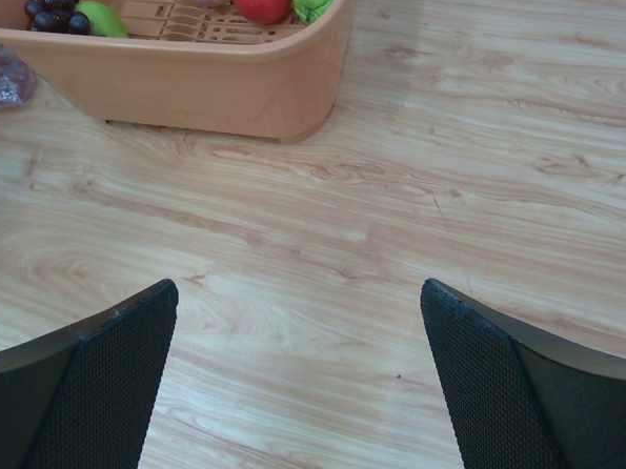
Report the depth value at the point at <25, 279>.
A. 45 cm B. 106 cm C. 69 cm D. 29 cm
A
Quick one: the point at <113, 102> nearer the lens than the point at <528, 440>?
A. Yes B. No
B
Length of the straight line joining the point at <231, 137> and the point at <450, 294>?
A. 29 cm B. 42 cm
B
How much distance separates the camera from the point at <231, 137>?
A. 49 cm B. 93 cm
A
How far is it from the point at <113, 102> over to the point at <482, 77>?
A. 43 cm B. 26 cm C. 73 cm
A
Can you measure the point at <25, 279> to the point at <528, 440>?
A. 152 cm B. 52 cm C. 260 cm D. 89 cm
B
